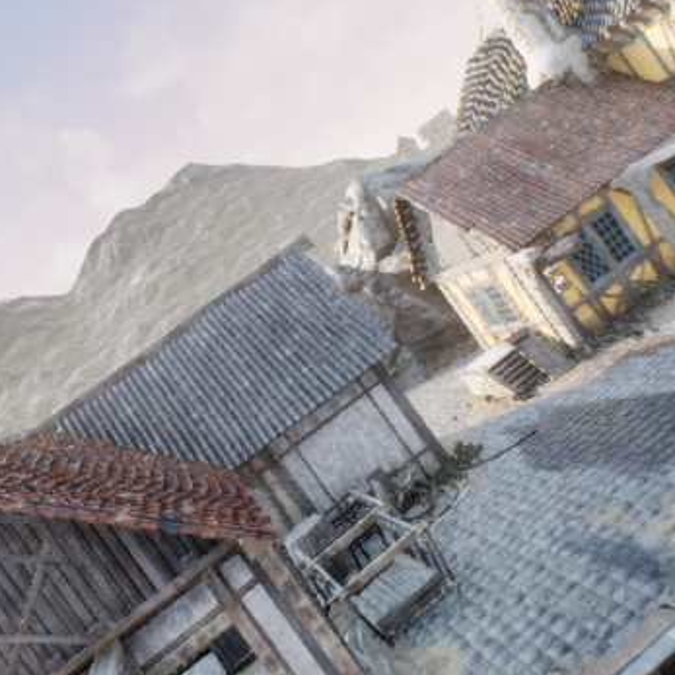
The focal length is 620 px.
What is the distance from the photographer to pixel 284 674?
7.68 m

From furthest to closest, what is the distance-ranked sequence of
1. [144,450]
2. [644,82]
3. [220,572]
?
[644,82] > [144,450] > [220,572]

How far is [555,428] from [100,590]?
916 cm

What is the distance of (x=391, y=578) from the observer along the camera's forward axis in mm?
10978

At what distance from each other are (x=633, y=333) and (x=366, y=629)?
8.55 metres

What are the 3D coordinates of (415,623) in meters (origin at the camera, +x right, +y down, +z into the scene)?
(1.08, 4.28, 9.63)

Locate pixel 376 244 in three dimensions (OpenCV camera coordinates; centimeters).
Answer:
(128, -356, 2425)

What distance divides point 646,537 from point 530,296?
26.3ft

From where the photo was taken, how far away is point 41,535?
6849mm

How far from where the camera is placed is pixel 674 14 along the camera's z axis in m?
16.0

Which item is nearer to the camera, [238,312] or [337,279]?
[238,312]

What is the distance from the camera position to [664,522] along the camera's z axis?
8600mm

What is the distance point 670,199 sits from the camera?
16525 mm

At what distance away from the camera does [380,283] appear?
24483 mm

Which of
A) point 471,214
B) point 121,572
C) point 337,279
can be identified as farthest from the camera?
point 337,279

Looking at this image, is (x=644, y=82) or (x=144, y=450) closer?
(x=144, y=450)

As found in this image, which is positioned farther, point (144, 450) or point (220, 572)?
point (144, 450)

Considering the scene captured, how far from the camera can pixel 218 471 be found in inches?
441

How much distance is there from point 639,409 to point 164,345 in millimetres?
9568

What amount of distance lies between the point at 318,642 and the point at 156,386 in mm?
7376

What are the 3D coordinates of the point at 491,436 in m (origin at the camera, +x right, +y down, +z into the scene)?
(3.23, 2.19, 14.44)

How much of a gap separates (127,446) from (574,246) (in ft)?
35.9

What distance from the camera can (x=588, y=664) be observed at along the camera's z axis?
7174 millimetres
